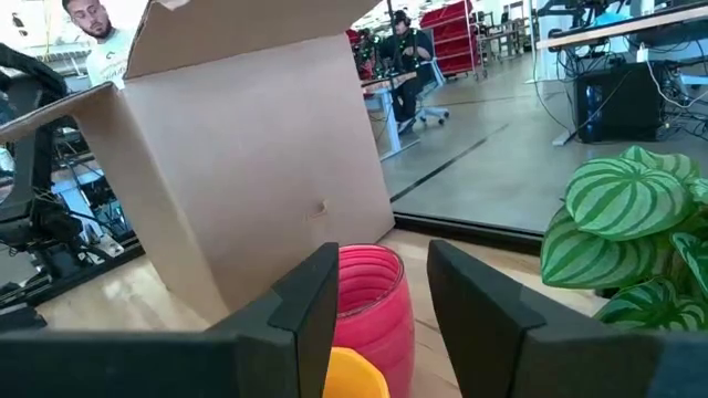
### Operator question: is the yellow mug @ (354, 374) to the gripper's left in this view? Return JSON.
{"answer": true}

